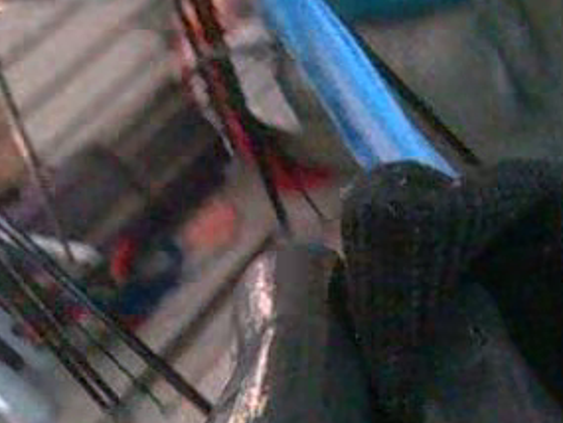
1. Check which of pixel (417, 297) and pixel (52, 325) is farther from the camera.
Pixel (52, 325).
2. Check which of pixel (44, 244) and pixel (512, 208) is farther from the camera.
Pixel (44, 244).
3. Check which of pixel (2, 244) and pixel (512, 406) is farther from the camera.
Pixel (2, 244).
